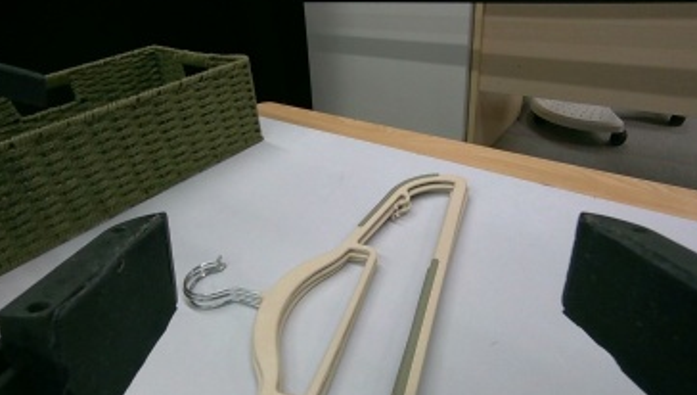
Point to a hook, then give the depth in inches.
Answer:
236,296, 14 in
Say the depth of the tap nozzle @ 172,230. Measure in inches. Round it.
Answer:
I can't find the tap nozzle in this picture.
Where in the image can you see the basket?
Answer:
87,152
